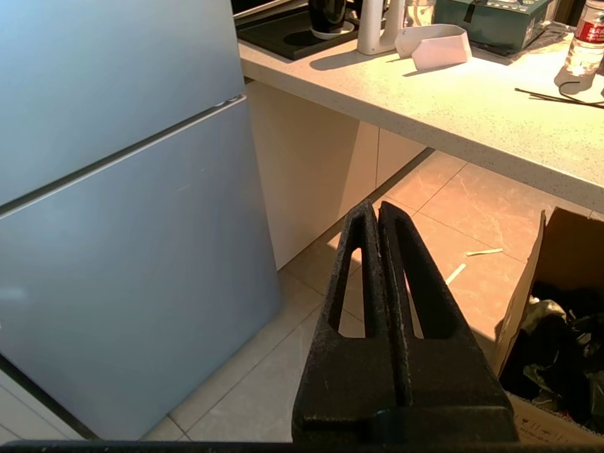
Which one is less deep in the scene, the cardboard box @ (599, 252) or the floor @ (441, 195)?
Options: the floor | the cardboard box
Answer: the cardboard box
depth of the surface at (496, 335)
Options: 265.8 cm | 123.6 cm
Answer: 123.6 cm
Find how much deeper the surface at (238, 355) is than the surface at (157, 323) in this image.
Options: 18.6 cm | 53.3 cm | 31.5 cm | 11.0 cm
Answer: 31.5 cm
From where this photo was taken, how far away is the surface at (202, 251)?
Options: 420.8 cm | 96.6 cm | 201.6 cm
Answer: 96.6 cm
